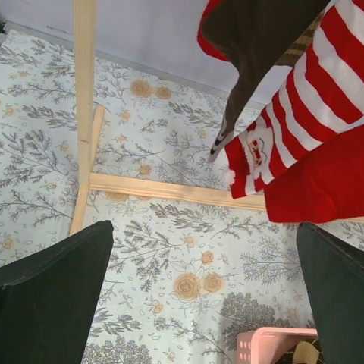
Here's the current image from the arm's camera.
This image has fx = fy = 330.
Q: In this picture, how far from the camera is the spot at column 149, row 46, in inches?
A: 23.4 inches
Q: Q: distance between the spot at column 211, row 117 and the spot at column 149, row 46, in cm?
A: 16.9 centimetres
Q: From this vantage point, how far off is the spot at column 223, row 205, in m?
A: 0.550 metres
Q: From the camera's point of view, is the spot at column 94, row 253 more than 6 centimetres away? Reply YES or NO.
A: YES
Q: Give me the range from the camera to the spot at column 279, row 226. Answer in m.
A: 0.562 metres
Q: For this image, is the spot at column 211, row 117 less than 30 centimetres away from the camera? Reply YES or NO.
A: NO
